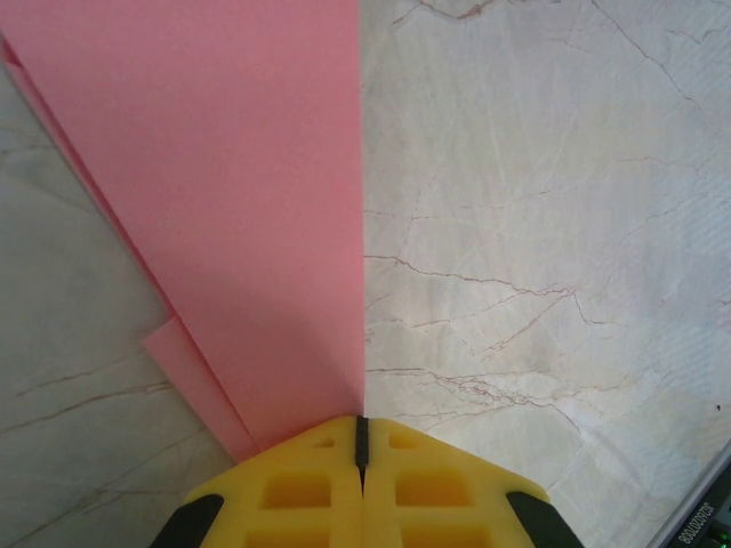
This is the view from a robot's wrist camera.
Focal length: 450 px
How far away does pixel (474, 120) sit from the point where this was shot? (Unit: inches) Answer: roughly 4.0 inches
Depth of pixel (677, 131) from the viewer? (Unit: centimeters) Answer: roughly 17.2 centimeters
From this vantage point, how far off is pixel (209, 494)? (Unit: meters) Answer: roughly 0.063 meters
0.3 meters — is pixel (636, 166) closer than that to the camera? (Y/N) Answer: Y
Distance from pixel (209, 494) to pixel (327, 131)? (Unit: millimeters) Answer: roughly 58 millimeters
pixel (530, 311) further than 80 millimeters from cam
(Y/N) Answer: Y
